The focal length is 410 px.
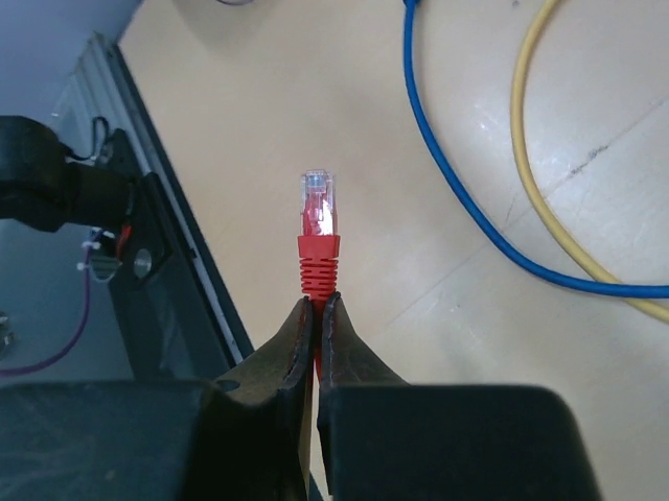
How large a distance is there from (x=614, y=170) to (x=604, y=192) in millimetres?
11

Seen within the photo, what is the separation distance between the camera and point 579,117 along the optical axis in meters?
0.208

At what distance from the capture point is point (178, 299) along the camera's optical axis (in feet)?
1.247

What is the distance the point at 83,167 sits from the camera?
0.392 meters

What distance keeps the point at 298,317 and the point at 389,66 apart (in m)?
0.221

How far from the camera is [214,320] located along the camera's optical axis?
35.0 cm

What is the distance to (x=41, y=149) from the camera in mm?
347

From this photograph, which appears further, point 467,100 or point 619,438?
point 467,100

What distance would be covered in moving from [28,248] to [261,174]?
1.630 ft

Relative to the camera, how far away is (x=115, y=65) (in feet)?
1.696

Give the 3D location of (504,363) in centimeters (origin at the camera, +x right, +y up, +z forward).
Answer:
(8.8, -5.8, 21.6)

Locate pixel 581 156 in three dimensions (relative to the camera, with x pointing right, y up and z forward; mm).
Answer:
(123, 49, 206)

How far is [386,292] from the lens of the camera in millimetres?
261

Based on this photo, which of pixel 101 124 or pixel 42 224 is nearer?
pixel 42 224

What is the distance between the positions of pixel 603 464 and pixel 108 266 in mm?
468

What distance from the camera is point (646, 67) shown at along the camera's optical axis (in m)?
0.194

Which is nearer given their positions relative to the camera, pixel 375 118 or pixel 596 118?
pixel 596 118

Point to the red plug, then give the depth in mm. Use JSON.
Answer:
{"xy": [319, 235], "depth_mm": 137}
